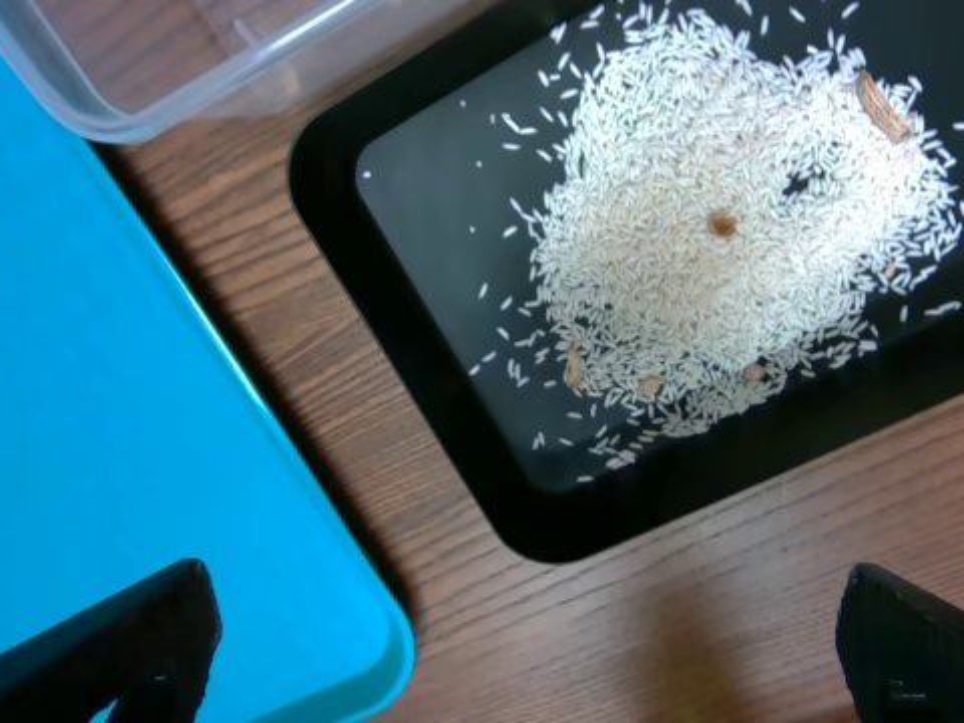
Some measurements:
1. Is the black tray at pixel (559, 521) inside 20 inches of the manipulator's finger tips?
Yep.
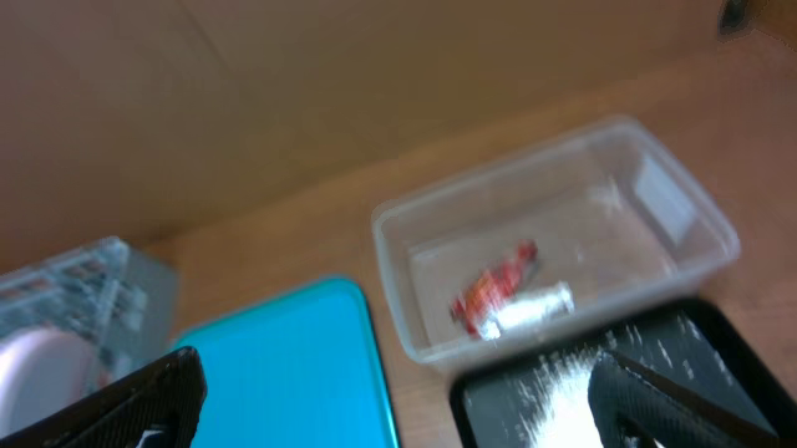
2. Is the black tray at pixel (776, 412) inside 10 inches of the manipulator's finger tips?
Nope.
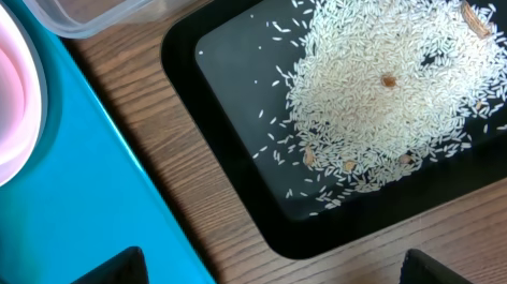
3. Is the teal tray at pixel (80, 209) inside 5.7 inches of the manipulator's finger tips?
Nope.
